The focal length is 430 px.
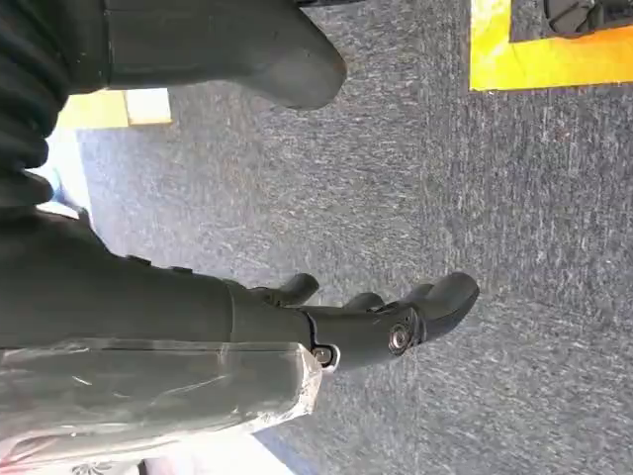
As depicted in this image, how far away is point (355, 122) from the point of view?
2.689ft

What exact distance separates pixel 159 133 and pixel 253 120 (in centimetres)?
60.9

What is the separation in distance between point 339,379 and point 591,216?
69.8cm

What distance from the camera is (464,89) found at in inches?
24.80

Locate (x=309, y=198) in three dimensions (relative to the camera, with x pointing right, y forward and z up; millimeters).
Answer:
(-15, 988, 89)

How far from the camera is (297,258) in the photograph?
1077mm

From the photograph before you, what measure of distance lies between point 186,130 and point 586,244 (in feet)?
3.909

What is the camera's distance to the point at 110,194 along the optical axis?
7.145ft

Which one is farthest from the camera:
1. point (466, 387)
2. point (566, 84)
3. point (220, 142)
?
point (220, 142)

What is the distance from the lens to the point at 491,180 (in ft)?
2.058

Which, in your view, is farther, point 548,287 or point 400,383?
point 400,383

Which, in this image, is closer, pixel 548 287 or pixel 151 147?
pixel 548 287

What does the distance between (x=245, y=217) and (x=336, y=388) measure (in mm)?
527

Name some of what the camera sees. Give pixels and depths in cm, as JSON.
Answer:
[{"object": "grey carpet", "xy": [582, 248], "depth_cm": 54.3}]

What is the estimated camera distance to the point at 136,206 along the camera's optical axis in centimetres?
192.1

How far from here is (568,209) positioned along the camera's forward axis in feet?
1.796

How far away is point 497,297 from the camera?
661mm

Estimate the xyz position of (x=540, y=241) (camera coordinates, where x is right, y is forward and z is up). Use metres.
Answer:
(0.322, 0.586, -0.006)
